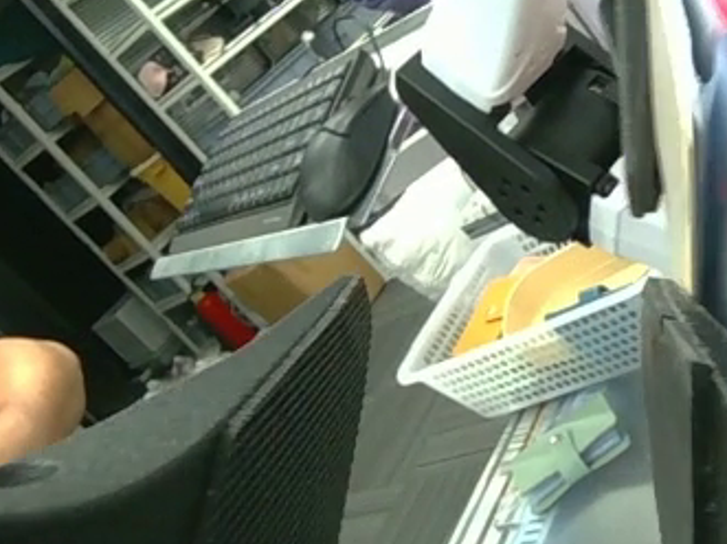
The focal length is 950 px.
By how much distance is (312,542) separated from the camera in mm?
122

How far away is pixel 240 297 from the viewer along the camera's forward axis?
461.5 cm

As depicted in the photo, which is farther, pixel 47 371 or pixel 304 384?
pixel 47 371

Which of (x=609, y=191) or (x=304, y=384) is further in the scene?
(x=609, y=191)

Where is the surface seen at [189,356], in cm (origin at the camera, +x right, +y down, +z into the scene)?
(-85.0, 41.6, 514.5)

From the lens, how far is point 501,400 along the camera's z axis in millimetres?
959

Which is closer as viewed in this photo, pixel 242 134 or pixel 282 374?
pixel 282 374

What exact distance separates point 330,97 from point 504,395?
39.9 centimetres

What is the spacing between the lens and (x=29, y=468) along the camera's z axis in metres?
0.084

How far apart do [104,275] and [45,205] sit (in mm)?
439

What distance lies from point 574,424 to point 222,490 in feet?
2.526

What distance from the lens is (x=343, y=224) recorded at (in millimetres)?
568

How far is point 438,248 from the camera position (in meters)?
1.635

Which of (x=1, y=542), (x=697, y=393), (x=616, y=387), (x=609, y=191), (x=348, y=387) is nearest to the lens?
(x=1, y=542)

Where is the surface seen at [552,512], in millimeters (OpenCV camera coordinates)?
(161, 202, 804)

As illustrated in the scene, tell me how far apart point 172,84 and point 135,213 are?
2.610 feet

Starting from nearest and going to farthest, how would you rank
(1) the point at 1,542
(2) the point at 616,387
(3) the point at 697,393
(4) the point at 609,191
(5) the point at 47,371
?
(1) the point at 1,542 < (3) the point at 697,393 < (4) the point at 609,191 < (2) the point at 616,387 < (5) the point at 47,371

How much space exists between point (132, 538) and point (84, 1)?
185.38 inches

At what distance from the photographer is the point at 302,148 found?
2.250ft

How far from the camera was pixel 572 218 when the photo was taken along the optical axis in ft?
1.544

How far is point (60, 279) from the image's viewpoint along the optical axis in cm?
476.6

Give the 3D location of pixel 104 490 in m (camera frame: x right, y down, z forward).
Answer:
(-0.018, 0.015, 0.074)

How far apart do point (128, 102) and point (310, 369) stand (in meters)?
4.681
